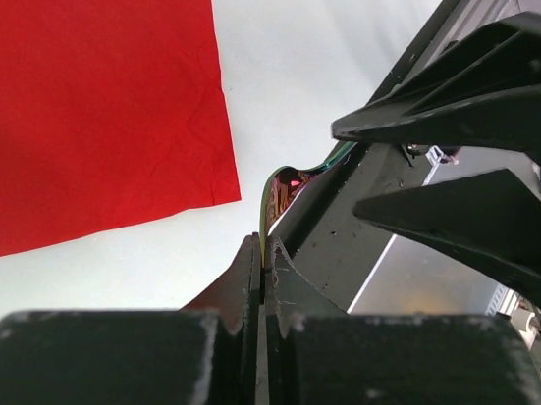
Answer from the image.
### Is it point (313, 303) or point (503, 180) that's farther from the camera? Use a full sentence.
Of point (313, 303) and point (503, 180), the one with the larger depth is point (503, 180).

### Is it point (499, 111) or point (147, 144) that's farther from the camera? Use a full sentence.
Of point (499, 111) and point (147, 144), the one with the larger depth is point (147, 144).

### Is it point (199, 217) or point (508, 123) that's farther from the camera? Use a full sentence.
Of point (199, 217) and point (508, 123), the one with the larger depth is point (199, 217).

### If I'm looking through this camera, how far away is point (287, 79) in cm? Tell me briefly.
The photo places point (287, 79) at a depth of 39.4 cm.

